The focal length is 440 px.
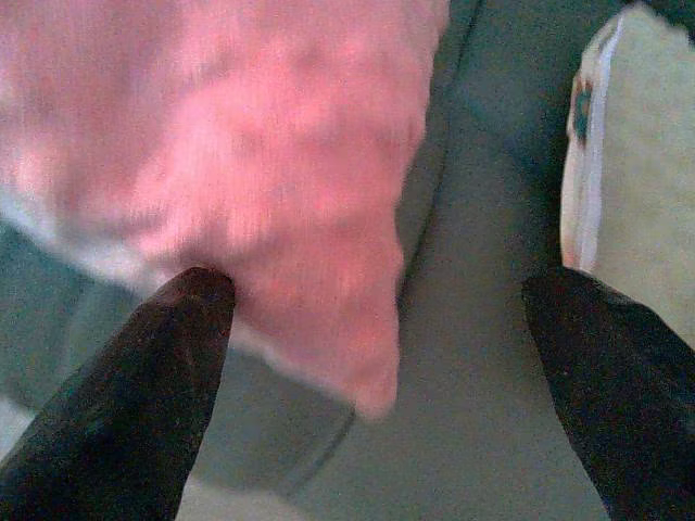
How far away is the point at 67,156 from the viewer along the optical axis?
0.08 m

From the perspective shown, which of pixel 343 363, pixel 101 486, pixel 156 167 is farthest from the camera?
pixel 343 363

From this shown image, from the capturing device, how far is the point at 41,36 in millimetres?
76

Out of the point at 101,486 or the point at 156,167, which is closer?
the point at 101,486

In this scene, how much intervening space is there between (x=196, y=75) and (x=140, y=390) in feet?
0.21

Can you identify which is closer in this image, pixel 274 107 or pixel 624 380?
pixel 624 380

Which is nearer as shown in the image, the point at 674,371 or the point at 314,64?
the point at 674,371

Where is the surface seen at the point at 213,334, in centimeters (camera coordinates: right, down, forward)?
(-2.6, 1.5, 8.3)

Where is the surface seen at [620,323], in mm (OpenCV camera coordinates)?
(45, 11, 72)

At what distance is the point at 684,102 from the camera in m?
0.24

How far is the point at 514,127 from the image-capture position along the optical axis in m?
0.28

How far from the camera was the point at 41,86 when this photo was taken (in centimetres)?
7.8

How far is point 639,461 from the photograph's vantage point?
0.212 feet

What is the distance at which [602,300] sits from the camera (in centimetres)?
7.9

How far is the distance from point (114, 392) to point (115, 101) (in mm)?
57

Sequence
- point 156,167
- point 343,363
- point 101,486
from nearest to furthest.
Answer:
point 101,486 → point 156,167 → point 343,363

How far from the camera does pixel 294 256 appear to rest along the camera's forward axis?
92mm

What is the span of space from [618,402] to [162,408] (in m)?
0.07

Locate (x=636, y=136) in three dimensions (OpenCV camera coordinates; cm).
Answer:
(16.1, -6.6, 24.2)

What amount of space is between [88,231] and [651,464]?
0.11 m

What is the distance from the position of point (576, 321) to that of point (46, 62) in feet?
0.35

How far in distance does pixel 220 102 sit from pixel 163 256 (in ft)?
0.11

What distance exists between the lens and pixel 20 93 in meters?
0.08
